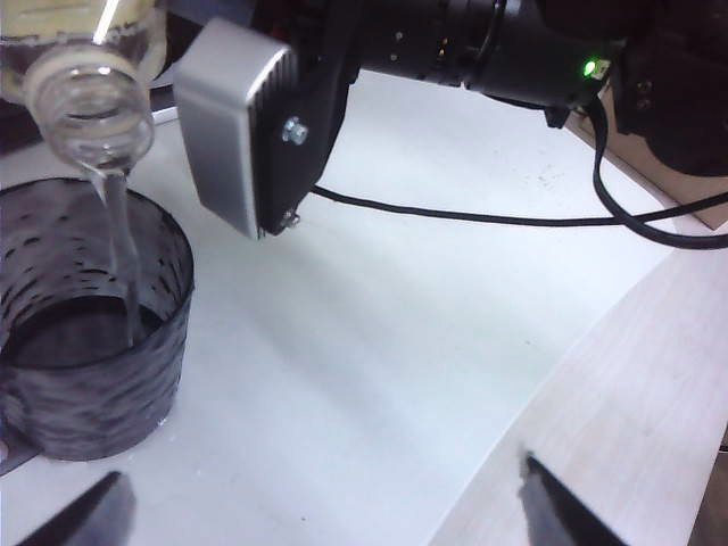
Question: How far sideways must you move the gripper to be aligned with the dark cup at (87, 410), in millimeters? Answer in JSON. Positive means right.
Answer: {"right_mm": -94}

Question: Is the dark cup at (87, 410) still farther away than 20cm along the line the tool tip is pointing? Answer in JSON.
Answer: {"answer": false}

